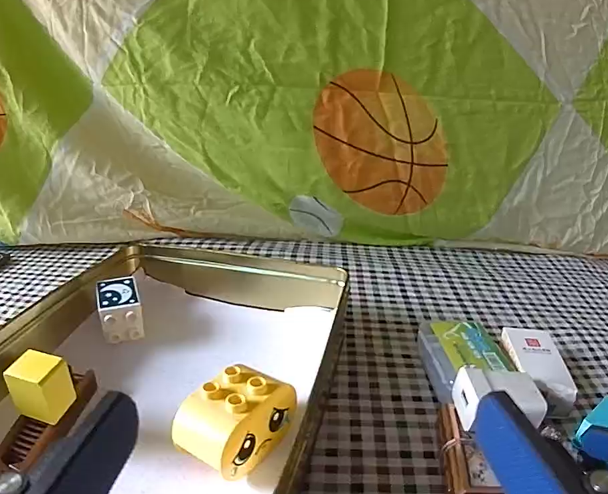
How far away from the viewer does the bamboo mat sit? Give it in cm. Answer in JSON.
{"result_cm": null}

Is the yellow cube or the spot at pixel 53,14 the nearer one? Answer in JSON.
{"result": "yellow cube"}

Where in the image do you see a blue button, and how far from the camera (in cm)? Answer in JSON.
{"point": null, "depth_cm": null}

